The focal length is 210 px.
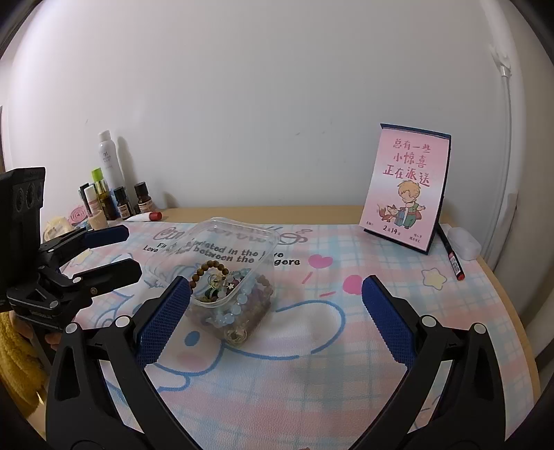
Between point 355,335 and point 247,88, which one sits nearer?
point 355,335

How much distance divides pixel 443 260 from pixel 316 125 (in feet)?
0.978

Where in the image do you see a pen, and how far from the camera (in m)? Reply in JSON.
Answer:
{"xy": [452, 258], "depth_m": 0.195}

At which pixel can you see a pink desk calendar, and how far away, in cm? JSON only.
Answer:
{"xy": [405, 189], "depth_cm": 23.4}

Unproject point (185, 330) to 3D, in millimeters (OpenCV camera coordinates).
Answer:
(-78, 96, 157)

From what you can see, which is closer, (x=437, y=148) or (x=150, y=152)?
(x=437, y=148)

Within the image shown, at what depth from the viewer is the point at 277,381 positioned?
121 mm

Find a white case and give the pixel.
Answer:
(462, 242)

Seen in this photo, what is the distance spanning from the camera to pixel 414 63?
0.802 ft

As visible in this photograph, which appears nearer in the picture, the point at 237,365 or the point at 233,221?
the point at 237,365

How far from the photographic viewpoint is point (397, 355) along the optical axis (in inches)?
2.37

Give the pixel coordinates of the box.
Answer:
(230,305)

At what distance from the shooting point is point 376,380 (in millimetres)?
105

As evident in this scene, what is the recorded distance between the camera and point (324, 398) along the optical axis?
0.103m

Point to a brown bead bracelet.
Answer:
[208, 272]

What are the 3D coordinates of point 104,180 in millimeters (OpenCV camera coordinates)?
(-455, -109, 426)

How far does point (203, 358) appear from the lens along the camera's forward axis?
137mm

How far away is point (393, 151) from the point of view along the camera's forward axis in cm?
24.5

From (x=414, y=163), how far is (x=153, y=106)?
1.656 ft

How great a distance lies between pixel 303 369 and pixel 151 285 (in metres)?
0.186

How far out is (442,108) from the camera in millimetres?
267

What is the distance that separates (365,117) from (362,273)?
10.68 inches
